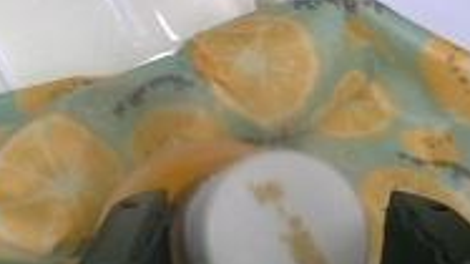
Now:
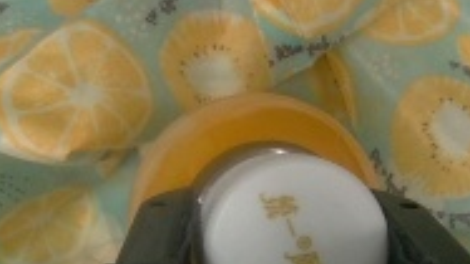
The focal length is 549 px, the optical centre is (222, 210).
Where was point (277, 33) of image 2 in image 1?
[240, 126]
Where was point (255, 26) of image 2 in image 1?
[218, 119]
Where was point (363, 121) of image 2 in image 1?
hidden
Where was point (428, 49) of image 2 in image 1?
[377, 142]
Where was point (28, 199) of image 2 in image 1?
out of view
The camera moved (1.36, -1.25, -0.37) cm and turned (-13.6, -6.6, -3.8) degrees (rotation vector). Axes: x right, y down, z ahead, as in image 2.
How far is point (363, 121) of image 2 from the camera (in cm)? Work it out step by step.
Match in image 1: hidden, so can't triangulate
Estimated depth ~ 21.5 cm
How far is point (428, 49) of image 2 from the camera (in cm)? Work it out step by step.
Match in image 1: (377, 142)
Lens distortion: small
Without the rotation = (377, 142) rotated by (13.6, 6.6, 3.8) degrees = (469, 11)
Parallax in x = 469 - 428 = 41 px
Pixels from centre = 469 - 222 = 247 px
Depth = (focal length * move right - pixels from centre * move ahead) / parallax = (549 * 1.36 - 247 * (-0.37)) / 41 = (746.64 - (-91.39)) / 41 = 838.03 / 41 = 20.4 cm
